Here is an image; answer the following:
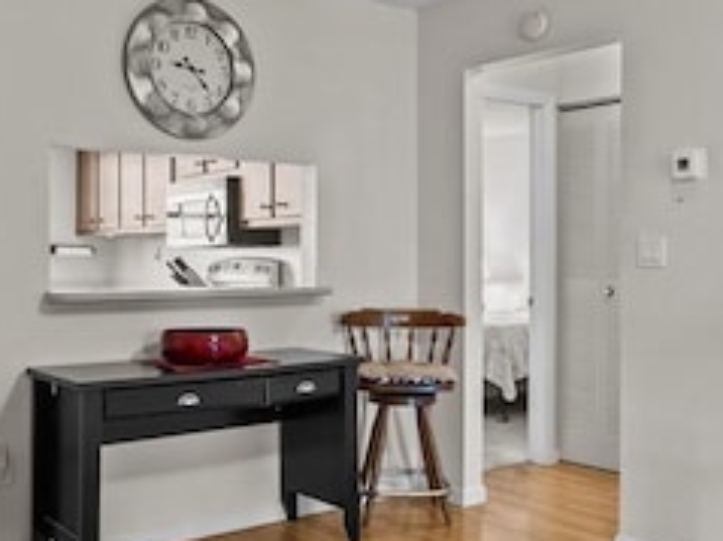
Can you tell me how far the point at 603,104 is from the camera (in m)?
5.18

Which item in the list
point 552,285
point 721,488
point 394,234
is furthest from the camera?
point 552,285

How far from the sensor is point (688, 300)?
3.40m

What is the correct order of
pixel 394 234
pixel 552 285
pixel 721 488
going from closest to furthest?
pixel 721 488 → pixel 394 234 → pixel 552 285

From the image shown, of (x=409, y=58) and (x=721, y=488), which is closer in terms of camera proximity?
(x=721, y=488)

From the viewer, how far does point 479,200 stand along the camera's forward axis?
174 inches

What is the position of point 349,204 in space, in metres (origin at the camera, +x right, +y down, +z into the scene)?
(-0.05, -0.30, 4.37)

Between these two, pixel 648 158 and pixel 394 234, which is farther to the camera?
pixel 394 234

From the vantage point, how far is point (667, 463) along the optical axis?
347 cm

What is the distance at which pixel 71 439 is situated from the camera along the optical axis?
10.5 feet

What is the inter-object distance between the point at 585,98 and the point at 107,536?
3375 mm

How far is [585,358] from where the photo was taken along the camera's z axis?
5.24m

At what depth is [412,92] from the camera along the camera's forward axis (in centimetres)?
462

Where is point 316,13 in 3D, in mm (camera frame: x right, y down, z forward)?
(-197, -1150, 4279)

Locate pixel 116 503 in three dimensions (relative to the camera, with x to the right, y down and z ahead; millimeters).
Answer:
(-935, 895, 3670)

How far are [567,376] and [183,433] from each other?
100 inches

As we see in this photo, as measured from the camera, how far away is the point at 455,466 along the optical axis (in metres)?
4.39

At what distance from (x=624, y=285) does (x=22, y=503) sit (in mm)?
2370

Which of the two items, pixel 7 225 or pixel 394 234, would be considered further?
pixel 394 234

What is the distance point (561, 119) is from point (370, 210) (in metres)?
1.57

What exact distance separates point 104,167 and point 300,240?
94 centimetres

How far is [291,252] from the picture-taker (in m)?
4.19

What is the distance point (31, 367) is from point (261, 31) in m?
1.69
